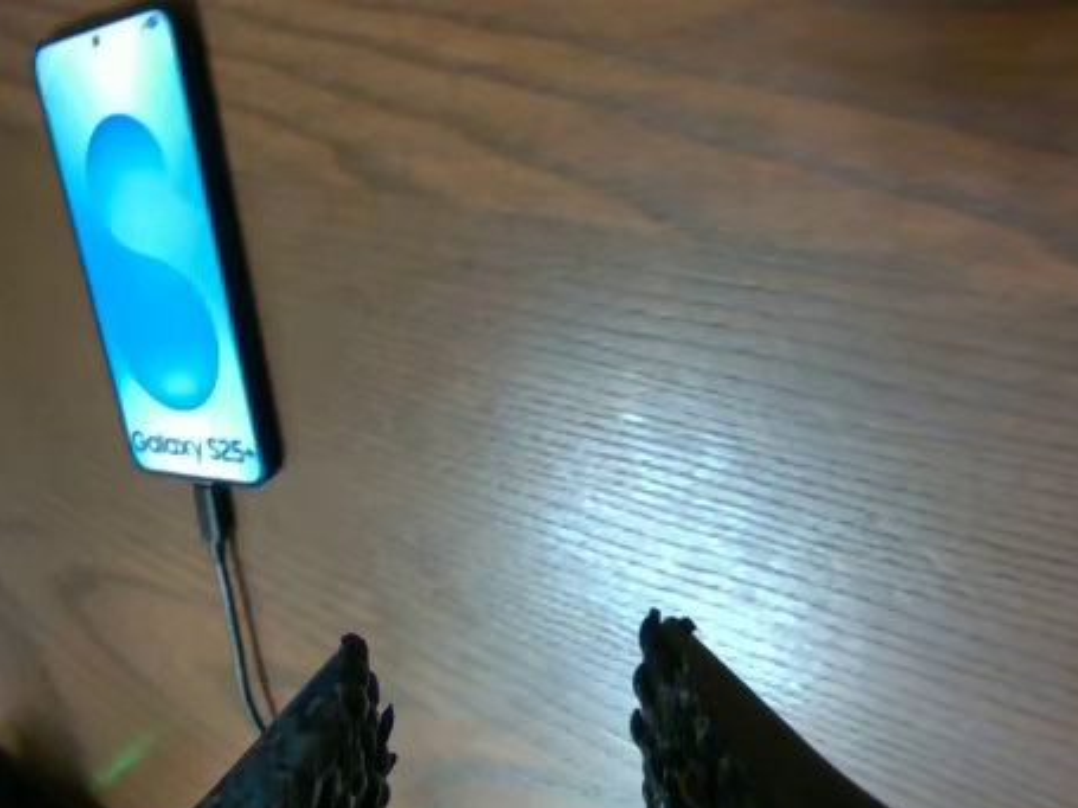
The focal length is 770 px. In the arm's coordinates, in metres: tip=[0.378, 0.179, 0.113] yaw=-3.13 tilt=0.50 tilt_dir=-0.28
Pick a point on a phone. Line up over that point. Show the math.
Phone: at (129, 105)
Spot straight below the gripper: (706, 437)
Offset right in the image ≈ -0.189 m
Offset up in the image ≈ 0.088 m
Image right, in the arm's axes = (cos(yaw), sin(yaw)) = (cos(-3.13), sin(-3.13)) = (-1.000, -0.012)
Image up, in the arm's axes = (-sin(yaw), cos(yaw)) = (0.012, -1.000)
Move = offset right * image right + offset up * image up = -0.189 * (-1.000, -0.012) + 0.088 * (0.012, -1.000) = (0.190, -0.086) m
New position = tip + move = (0.378, 0.179) + (0.190, -0.086) = (0.568, 0.093) m
Distance to move = sqrt(0.190^2 + (-0.086)^2) = 0.209 m
Lined up to begin with (within 0.02 m)? 0.209 >= 0.02, so no
